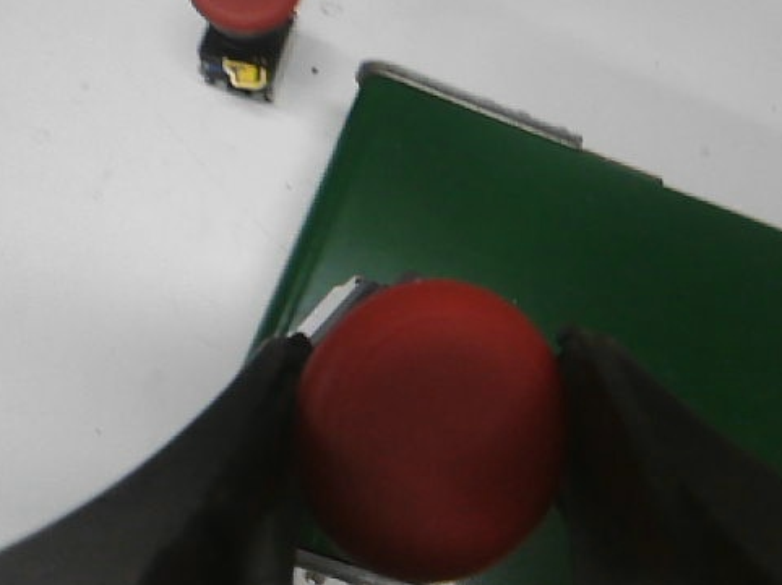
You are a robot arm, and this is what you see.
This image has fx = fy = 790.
Would you mind estimating how wide the red button is? I need it in cm. Use a full sentence.
=> From the image, the width of the red button is estimated at 3.6 centimetres.
What distance separates the green conveyor belt seen at (690, 326) from the red button seen at (430, 444)? I need it in cm. Use a full sentence.
=> The real-world distance between the green conveyor belt and the red button is approximately 19.3 centimetres.
Can you see whether the red button or the white tabletop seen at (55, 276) is farther from the camera? Use a full sentence.
=> Between the red button and the white tabletop, the one lying at greater depth is the white tabletop.
what is distance of the green conveyor belt to the camera
I need it in cm. Use a full sentence.
=> The estimated depth of the green conveyor belt from the camera is 27.3 centimetres.
